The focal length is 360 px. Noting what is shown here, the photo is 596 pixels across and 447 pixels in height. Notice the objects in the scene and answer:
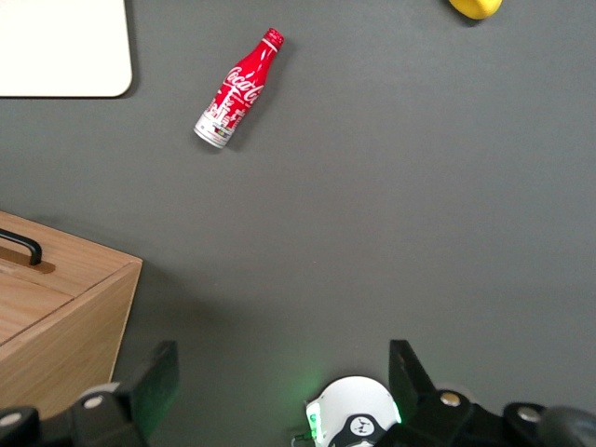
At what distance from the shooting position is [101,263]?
0.561m

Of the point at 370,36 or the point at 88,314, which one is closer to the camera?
the point at 88,314

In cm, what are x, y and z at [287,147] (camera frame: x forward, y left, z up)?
(58.0, 2.4, 12.3)

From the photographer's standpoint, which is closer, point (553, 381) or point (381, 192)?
point (381, 192)

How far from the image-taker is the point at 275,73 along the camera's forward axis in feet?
1.820

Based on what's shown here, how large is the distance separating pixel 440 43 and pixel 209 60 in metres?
0.354

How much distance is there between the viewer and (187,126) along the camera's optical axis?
1.876 ft

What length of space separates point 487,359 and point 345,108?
1.739 feet

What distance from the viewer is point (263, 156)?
58.3 cm

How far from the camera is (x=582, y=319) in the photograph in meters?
0.651

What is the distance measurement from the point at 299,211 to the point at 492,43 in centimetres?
39.7

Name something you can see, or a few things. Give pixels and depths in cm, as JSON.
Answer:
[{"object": "coke bottle", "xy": [237, 88], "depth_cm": 51.2}, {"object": "wooden drawer cabinet", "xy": [47, 298], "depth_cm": 43.9}, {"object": "cream tray", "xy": [60, 47], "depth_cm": 54.4}]

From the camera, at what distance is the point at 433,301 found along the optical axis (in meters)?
0.641

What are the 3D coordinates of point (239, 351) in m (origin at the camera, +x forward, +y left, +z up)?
(0.662, 0.116, -0.236)

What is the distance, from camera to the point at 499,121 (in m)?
0.571

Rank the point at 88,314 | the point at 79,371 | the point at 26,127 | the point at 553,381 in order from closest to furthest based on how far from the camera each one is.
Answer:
1. the point at 88,314
2. the point at 79,371
3. the point at 26,127
4. the point at 553,381

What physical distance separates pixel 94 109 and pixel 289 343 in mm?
513

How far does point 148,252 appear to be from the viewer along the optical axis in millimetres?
619
